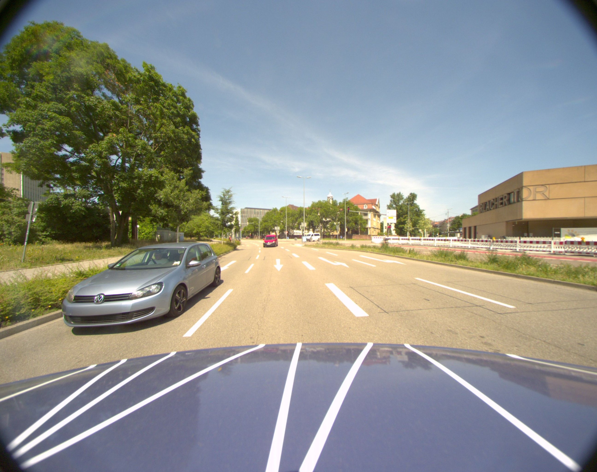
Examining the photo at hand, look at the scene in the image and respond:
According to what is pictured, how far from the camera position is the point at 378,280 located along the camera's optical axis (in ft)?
25.0

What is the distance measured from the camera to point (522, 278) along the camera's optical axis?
670 centimetres

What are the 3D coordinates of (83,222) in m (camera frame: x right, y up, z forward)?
(-25.14, 1.78, 24.37)

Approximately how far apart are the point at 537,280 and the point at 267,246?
93.1 feet

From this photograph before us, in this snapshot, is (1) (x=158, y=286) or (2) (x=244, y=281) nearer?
(1) (x=158, y=286)

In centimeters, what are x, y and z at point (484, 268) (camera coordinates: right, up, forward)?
(785, -129, 888)

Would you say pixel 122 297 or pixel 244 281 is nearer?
pixel 122 297

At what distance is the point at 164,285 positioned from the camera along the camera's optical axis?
402cm

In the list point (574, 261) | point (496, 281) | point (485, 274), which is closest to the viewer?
point (496, 281)

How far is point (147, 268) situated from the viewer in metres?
5.69

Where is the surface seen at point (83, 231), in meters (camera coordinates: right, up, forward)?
(-25.37, 0.82, 24.65)

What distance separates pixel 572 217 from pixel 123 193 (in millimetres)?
40154

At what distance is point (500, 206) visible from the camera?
25223 millimetres

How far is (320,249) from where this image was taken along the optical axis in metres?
24.0

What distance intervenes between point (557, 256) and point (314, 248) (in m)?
20.0

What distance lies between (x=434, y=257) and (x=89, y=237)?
35.4 m

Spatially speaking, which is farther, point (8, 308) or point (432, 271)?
point (432, 271)

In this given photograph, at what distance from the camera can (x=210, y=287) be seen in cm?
637

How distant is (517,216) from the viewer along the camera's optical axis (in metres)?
21.6

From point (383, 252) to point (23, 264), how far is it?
800 inches

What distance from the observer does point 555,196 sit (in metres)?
19.7

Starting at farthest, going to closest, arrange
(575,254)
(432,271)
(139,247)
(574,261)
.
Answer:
(139,247) → (575,254) → (574,261) → (432,271)

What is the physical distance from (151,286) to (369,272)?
8.01m
